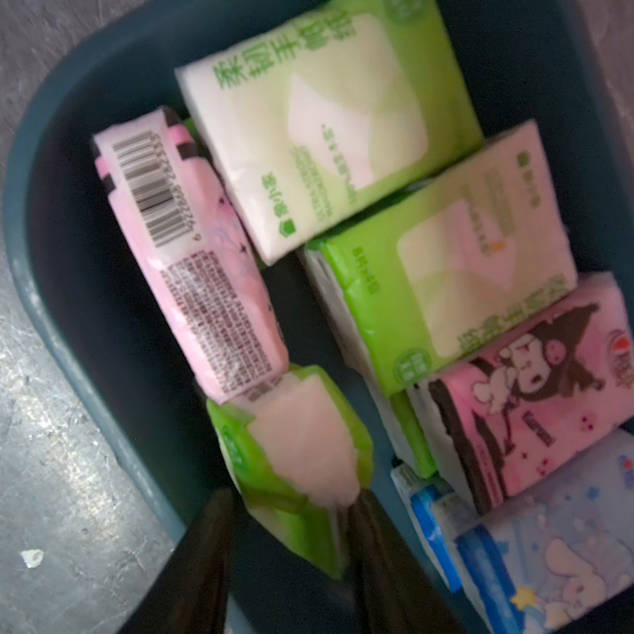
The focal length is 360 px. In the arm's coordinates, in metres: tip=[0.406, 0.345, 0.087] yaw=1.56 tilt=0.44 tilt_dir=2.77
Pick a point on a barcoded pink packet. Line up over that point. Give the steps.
Barcoded pink packet: at (170, 203)
Where the gripper would land: (287, 513)
Offset right in the picture ≈ -0.030 m
Offset up in the picture ≈ 0.077 m
Picture right, in the arm's axes = (cos(yaw), sin(yaw)) = (cos(1.56), sin(1.56)) = (0.011, 1.000)
Picture up, in the arm's axes = (-sin(yaw), cos(yaw)) = (-1.000, 0.011)
Move = offset right * picture right + offset up * picture up = -0.030 * (0.011, 1.000) + 0.077 * (-1.000, 0.011) = (-0.077, -0.029) m
New position = tip + move = (0.406, 0.345) + (-0.077, -0.029) = (0.329, 0.316) m
Distance to move = sqrt((-0.077)^2 + (-0.029)^2) = 0.082 m
Lined up to begin with (within 0.02 m)? 0.082 >= 0.02, so no
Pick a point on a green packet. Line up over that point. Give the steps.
Green packet: at (434, 271)
Where the gripper would land: (287, 513)
Offset right in the picture ≈ 0.045 m
Offset up in the picture ≈ 0.060 m
Picture right, in the arm's axes = (cos(yaw), sin(yaw)) = (cos(1.56), sin(1.56)) = (0.011, 1.000)
Picture up, in the arm's axes = (-sin(yaw), cos(yaw)) = (-1.000, 0.011)
Move = offset right * picture right + offset up * picture up = 0.045 * (0.011, 1.000) + 0.060 * (-1.000, 0.011) = (-0.060, 0.046) m
New position = tip + move = (0.406, 0.345) + (-0.060, 0.046) = (0.346, 0.391) m
Distance to move = sqrt((-0.060)^2 + 0.046^2) = 0.076 m
Lined up to begin with (within 0.02 m)? 0.076 >= 0.02, so no
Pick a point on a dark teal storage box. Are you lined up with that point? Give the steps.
Dark teal storage box: at (522, 47)
Where the gripper would land: (287, 513)
Offset right in the picture ≈ 0.074 m
Offset up in the picture ≈ 0.125 m
Picture right, in the arm's axes = (cos(yaw), sin(yaw)) = (cos(1.56), sin(1.56)) = (0.011, 1.000)
Picture up, in the arm's axes = (-sin(yaw), cos(yaw)) = (-1.000, 0.011)
Move = offset right * picture right + offset up * picture up = 0.074 * (0.011, 1.000) + 0.125 * (-1.000, 0.011) = (-0.124, 0.075) m
New position = tip + move = (0.406, 0.345) + (-0.124, 0.075) = (0.282, 0.420) m
Distance to move = sqrt((-0.124)^2 + 0.075^2) = 0.145 m
Lined up (within 0.02 m)? 0.145 >= 0.02, so no
